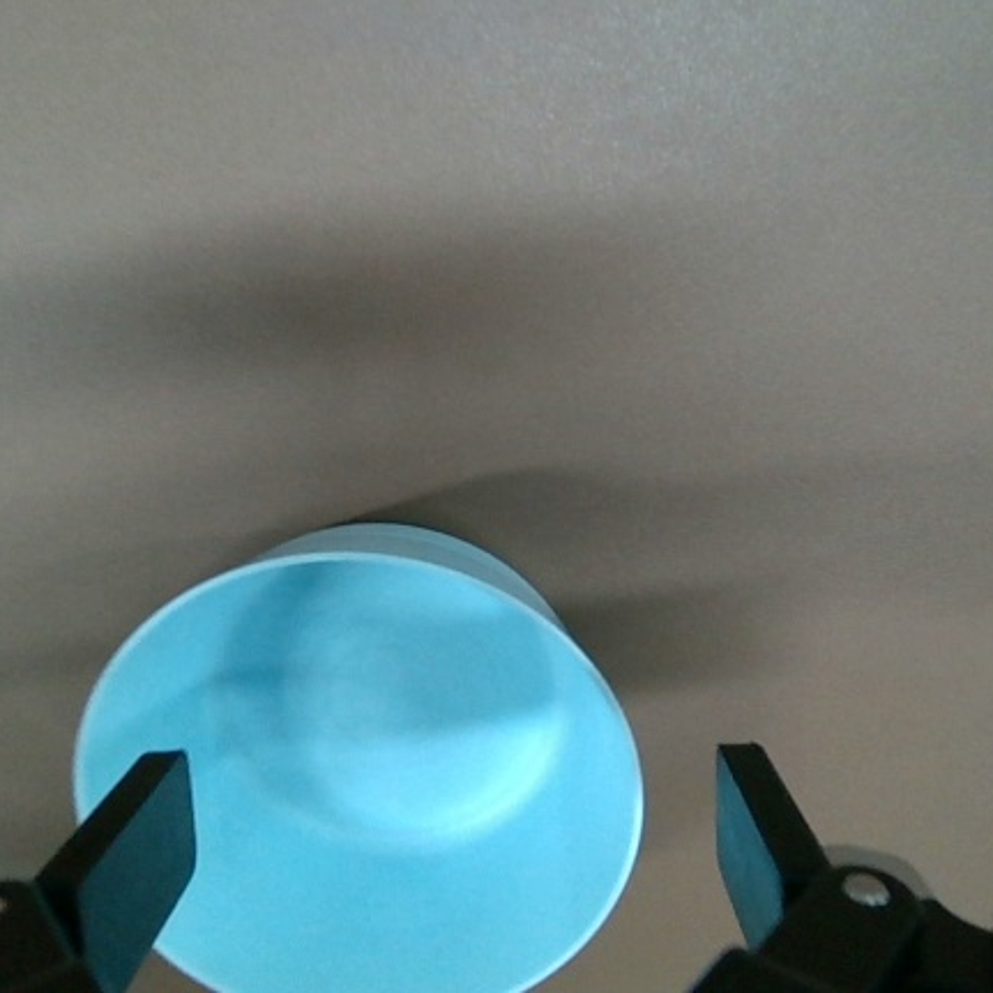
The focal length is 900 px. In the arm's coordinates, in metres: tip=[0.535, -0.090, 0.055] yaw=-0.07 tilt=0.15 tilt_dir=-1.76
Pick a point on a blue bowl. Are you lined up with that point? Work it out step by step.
Blue bowl: pixel (399, 733)
Spot straight below the gripper: (474, 613)
Error right in the picture ≈ -0.021 m
Error up in the picture ≈ -0.035 m
Picture right, in the arm's axes = (cos(yaw), sin(yaw)) = (cos(-0.07), sin(-0.07)) = (0.998, -0.070)
Picture up, in the arm's axes = (-sin(yaw), cos(yaw)) = (0.070, 0.998)
Move = error right × picture right + error up × picture up = -0.021 × (0.998, -0.070) + (-0.035) × (0.070, 0.998) = (-0.023, -0.033) m
Goal = tip + move = (0.535, -0.090) + (-0.023, -0.033) = (0.512, -0.123) m
Length of the move = √((-0.023)² + (-0.033)²) = 0.040 m
Lined up (within 0.02 m)? 0.040 ≥ 0.02, so no
